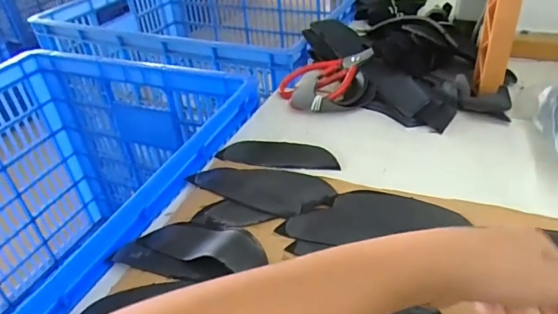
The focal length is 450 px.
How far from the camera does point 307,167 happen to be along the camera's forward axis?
1.663 ft

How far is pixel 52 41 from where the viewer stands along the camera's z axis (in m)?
1.00

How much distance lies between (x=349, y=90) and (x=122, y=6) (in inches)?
33.18

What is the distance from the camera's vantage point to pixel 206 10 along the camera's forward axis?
1.31 m

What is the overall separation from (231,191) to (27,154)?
557mm

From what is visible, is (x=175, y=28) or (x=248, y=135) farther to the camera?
(x=175, y=28)

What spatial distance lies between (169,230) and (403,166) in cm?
25.8

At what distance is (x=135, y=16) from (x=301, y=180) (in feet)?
3.19

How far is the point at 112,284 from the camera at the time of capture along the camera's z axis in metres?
0.40

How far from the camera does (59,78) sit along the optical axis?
0.85 m

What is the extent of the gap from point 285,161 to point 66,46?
0.76 m

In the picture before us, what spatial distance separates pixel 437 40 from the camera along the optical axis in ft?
1.97

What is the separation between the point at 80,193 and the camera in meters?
0.95

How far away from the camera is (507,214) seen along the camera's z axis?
0.42 m

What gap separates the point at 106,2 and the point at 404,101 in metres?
0.90

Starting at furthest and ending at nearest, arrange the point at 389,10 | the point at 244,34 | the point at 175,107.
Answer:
the point at 244,34 → the point at 389,10 → the point at 175,107

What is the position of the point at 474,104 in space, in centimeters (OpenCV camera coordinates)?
(24.8, -6.7, 56.7)

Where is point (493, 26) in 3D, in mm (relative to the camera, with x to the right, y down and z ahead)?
(258, -157, 537)

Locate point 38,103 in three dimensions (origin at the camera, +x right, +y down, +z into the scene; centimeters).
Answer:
(-44.9, -10.0, 83.4)

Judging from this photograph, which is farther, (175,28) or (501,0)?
(175,28)

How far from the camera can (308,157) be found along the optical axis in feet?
1.73

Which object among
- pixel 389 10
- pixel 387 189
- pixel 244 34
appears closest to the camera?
pixel 387 189
